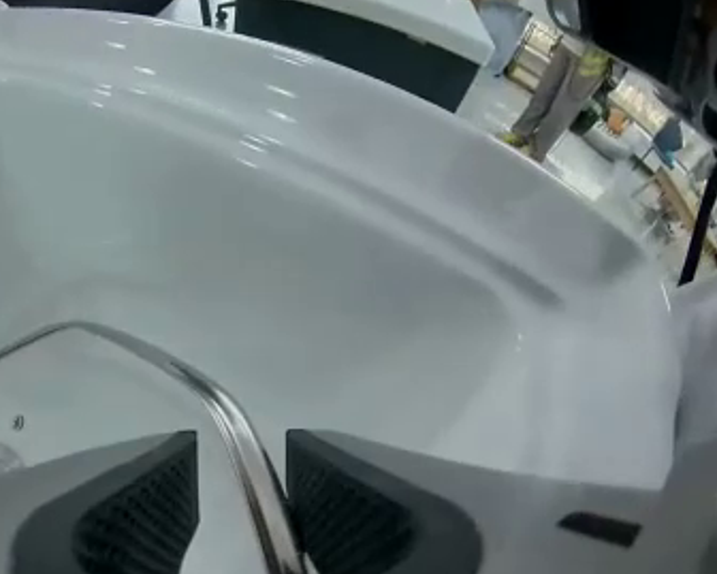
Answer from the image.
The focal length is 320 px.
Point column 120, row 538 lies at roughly 50 millimetres from the camera.
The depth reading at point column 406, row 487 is 72 millimetres.
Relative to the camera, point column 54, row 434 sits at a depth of 141 millimetres.
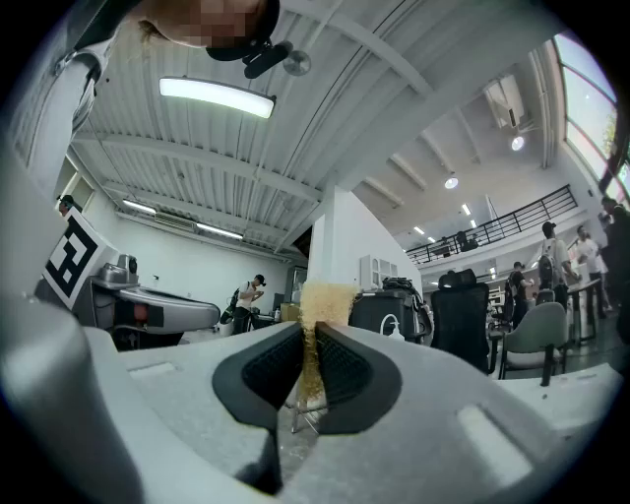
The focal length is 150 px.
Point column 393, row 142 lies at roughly 1156 millimetres from the camera.
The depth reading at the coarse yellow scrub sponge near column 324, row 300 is 106 millimetres.
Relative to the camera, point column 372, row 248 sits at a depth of 3208 millimetres.
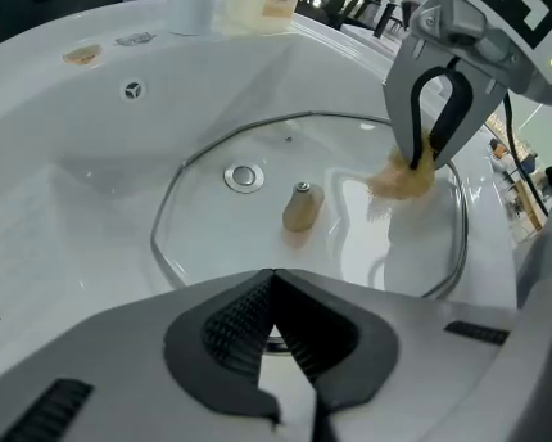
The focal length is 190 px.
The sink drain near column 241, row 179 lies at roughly 274 millimetres from the camera.
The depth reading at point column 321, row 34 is 232 millimetres.
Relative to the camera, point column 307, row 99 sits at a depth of 298 millimetres.
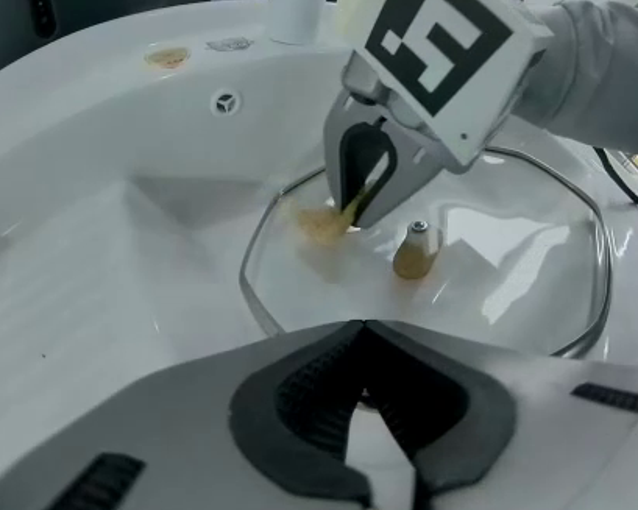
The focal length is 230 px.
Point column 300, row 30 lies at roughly 158 millimetres from the camera.
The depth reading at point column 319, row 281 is 233 millimetres.
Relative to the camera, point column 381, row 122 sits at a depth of 137 millimetres.
